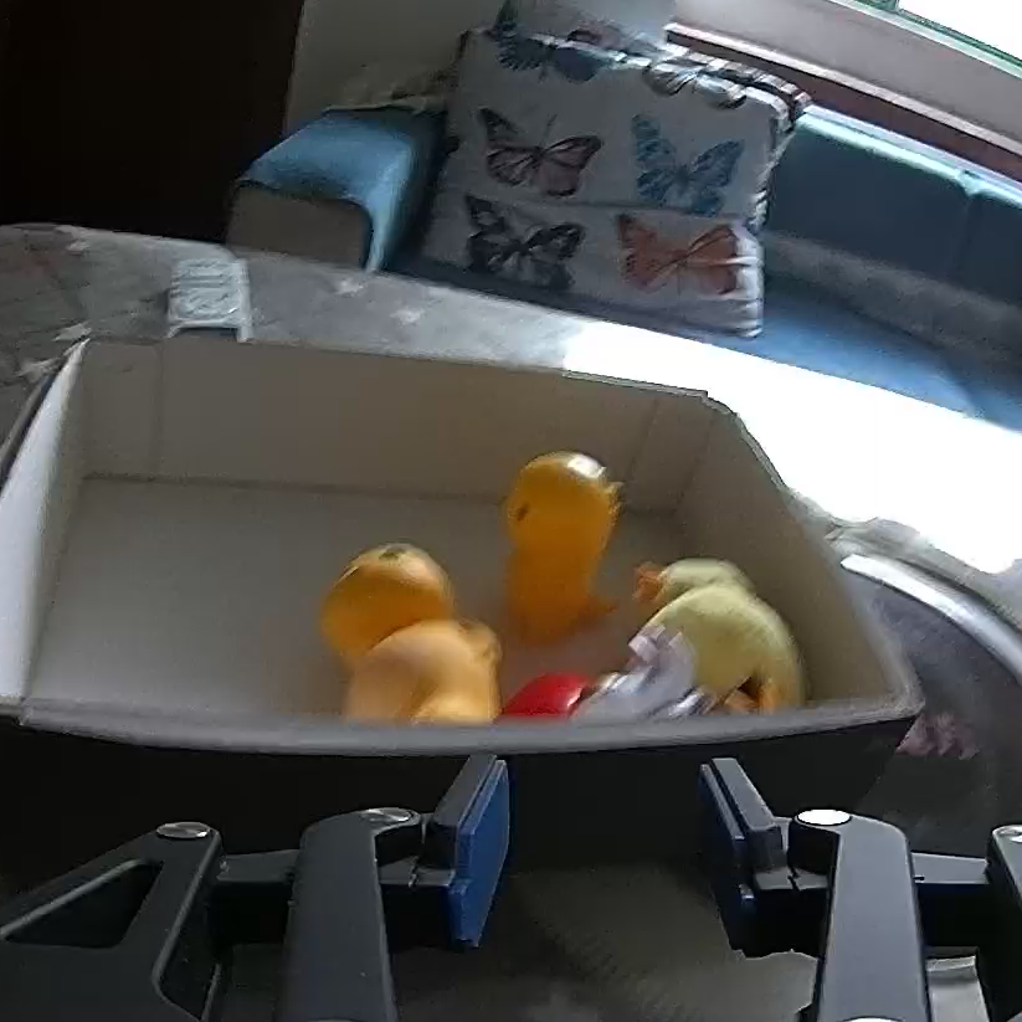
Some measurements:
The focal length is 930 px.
Which way, left or right, should the pale yellow plush toy be dragged across the image to reach the upright orange rubber duck?
Left
Compared with 3 inches, is the upright orange rubber duck wider?
No
